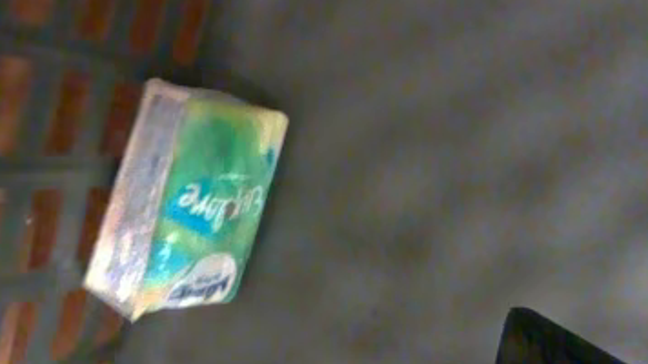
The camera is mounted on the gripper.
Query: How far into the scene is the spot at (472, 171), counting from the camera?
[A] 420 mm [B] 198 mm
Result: B
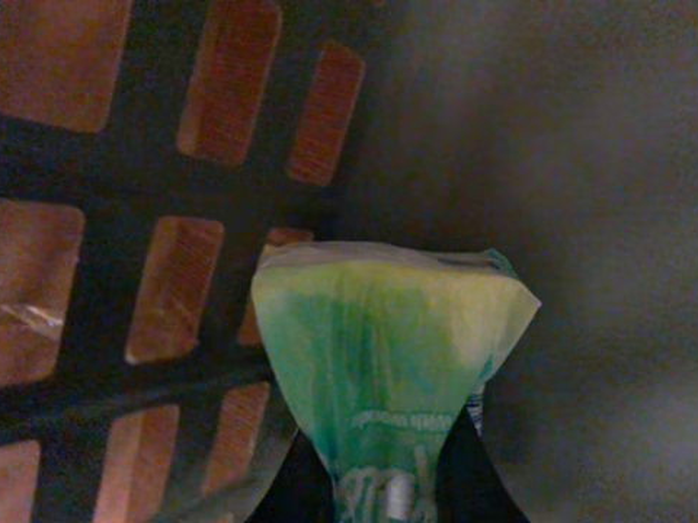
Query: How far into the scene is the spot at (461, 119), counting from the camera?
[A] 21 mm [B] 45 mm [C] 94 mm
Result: C
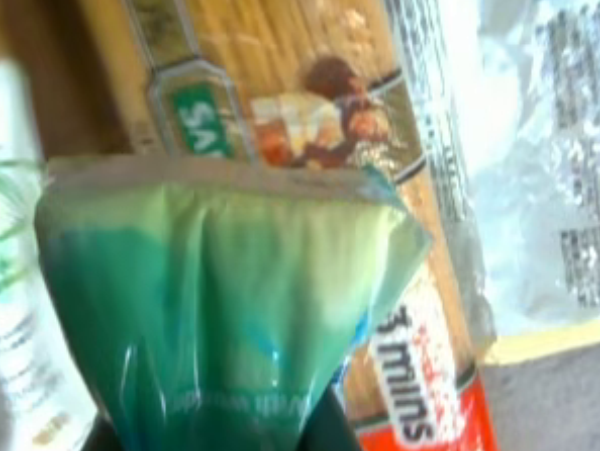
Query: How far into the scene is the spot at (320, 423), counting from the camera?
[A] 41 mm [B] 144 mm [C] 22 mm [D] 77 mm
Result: D
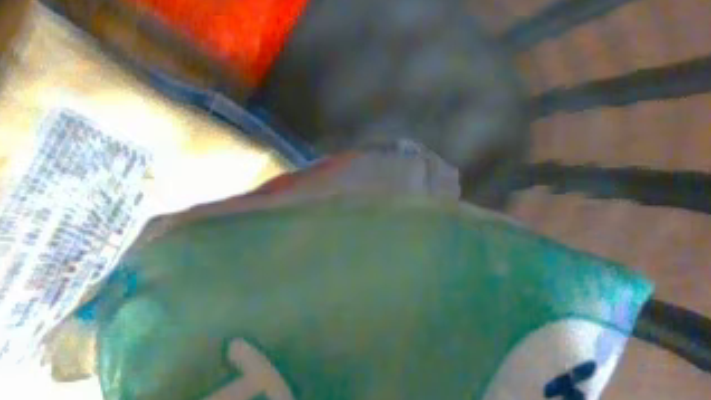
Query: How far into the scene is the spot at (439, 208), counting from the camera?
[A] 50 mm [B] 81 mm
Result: B
